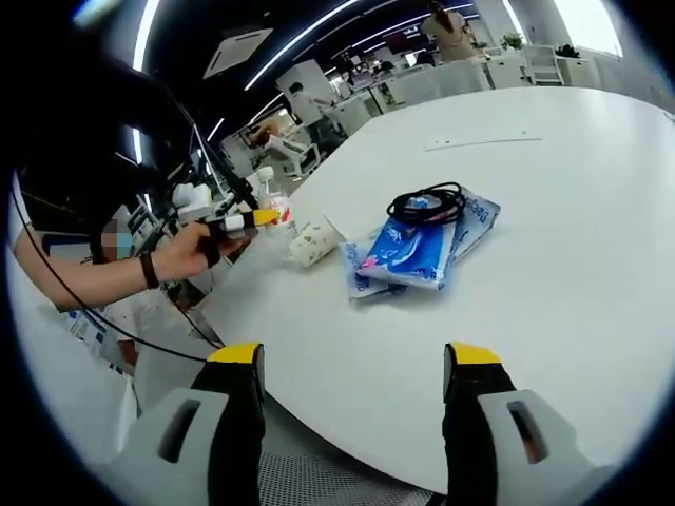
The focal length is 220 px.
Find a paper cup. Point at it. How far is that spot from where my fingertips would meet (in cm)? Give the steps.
Where the fingertips would meet: pixel (367, 337), depth: about 12.8 cm
Paper cup: pixel (320, 237), depth: about 34.0 cm
Forward = object depth - fingertip depth = 34.0 - 12.8 = 21.2 cm
Right of the fingertips: about -5.5 cm
Down from the fingertips: about -6.9 cm
Distance = sqrt(forward^2 + right^2 + down^2) = sqrt(21.2^2 + (-5.5)^2 + (-6.9)^2) = 23.0 cm
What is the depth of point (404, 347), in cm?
20.1
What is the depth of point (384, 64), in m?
4.010
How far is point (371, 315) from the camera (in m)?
0.248
